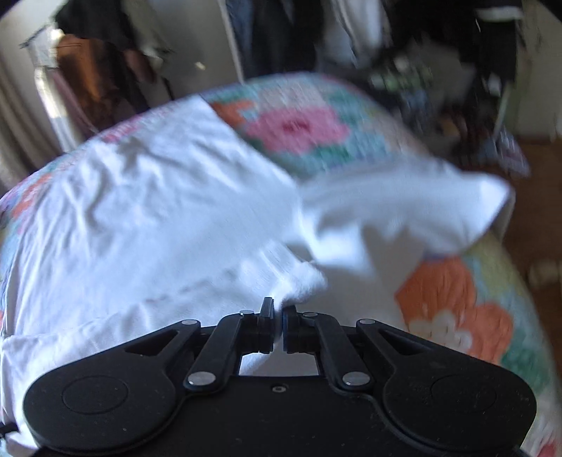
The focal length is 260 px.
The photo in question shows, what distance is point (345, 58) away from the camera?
74.9 centimetres

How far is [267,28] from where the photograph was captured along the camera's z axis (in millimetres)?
616

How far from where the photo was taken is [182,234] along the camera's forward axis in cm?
25.9

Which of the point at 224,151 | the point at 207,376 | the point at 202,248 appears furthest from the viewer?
the point at 224,151

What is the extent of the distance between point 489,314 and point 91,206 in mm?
520

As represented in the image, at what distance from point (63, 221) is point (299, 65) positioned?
854mm

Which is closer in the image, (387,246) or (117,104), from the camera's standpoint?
(387,246)

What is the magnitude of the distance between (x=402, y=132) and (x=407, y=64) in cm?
83.9

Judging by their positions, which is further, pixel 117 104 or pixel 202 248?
pixel 117 104

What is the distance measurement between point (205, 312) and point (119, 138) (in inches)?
21.04

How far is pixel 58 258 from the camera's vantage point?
11.10 inches

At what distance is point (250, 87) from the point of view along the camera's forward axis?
53.5 centimetres

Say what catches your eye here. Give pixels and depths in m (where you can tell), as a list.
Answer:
- wooden floor (541, 225)
- sleeve (415, 207): 0.225 m

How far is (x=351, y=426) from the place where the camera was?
0.143ft

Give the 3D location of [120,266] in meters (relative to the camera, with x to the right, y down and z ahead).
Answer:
(-0.173, 0.024, 0.252)

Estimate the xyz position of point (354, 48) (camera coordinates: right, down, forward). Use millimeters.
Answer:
(268, -686, 700)

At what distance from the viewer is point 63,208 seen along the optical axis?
0.358 meters

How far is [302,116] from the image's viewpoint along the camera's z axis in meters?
0.398
